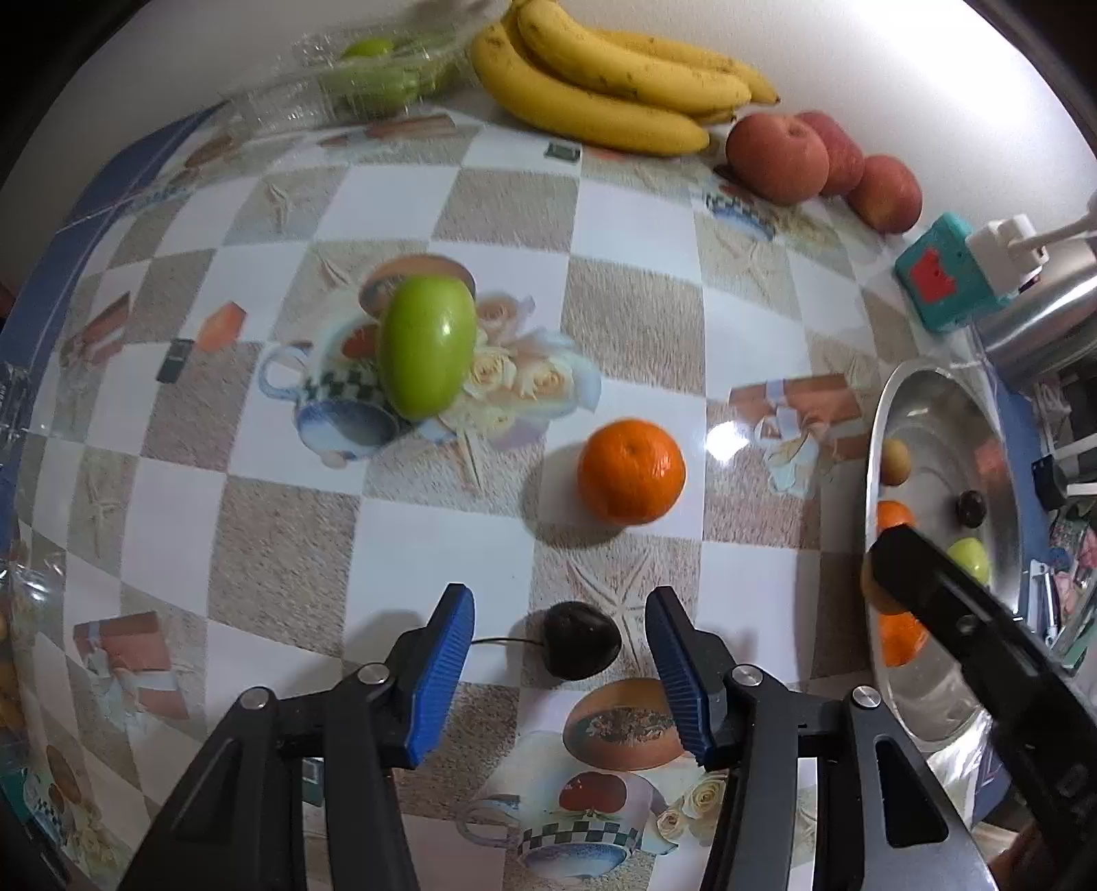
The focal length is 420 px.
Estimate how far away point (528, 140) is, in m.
0.195
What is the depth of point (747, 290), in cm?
19.0
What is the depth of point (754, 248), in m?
0.200
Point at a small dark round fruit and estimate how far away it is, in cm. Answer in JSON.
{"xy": [581, 639], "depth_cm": 12.8}
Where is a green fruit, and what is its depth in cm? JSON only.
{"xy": [428, 323], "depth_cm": 12.8}
